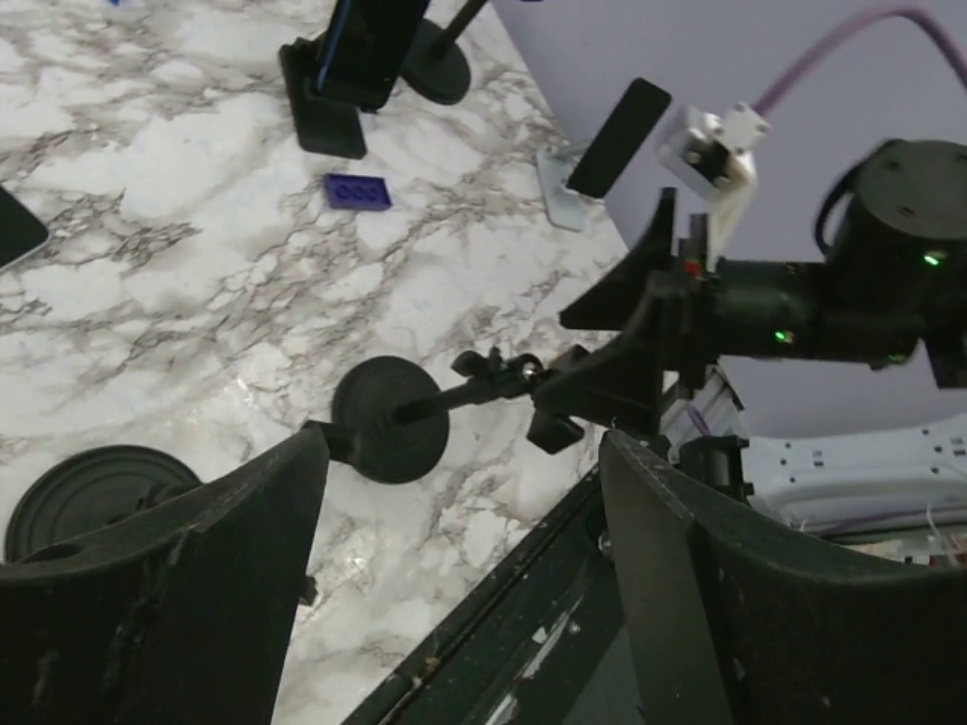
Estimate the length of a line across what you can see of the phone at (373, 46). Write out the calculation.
Actual size ≈ 7.4 cm
Edge pixels: (328, 30), (405, 59)
Size in the image = √((405 − 328)² + (59 − 30)²) = 82 px
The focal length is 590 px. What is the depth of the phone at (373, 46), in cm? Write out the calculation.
Depth = focal length × actual size / size in the image = 590 × 7.4 / 82 = 53.2 cm
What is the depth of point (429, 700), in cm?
47.1
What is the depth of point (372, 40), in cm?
51.1
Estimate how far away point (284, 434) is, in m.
0.462
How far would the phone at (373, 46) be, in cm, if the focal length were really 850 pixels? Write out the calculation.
Depth = focal length × actual size / size in the image = 850 × 7.4 / 82 = 76.7 cm
